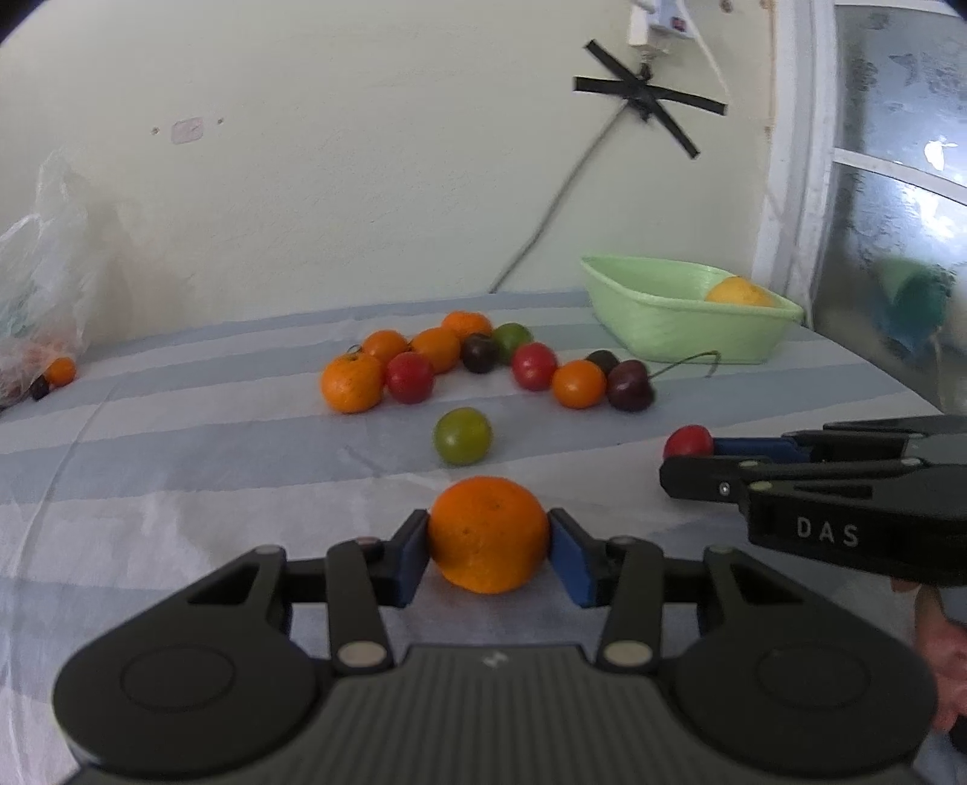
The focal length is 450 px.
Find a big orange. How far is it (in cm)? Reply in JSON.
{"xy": [488, 532], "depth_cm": 13.2}
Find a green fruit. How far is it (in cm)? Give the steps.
Position in the image: (461, 434)
Endpoints: (434, 444), (491, 428)
Size in the image = √((491 - 434)² + (444 - 428)²) = 59 px
True size ≈ 2.7 cm
Depth = focal length × true size / size in the image = 450 × 2.7 / 59 = 20.6 cm
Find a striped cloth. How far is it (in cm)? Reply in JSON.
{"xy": [186, 451], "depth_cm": 20.8}
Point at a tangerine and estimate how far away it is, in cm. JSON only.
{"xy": [350, 383], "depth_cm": 23.5}
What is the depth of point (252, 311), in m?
0.425
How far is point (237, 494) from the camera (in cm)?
18.4
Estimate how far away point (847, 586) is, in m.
0.143
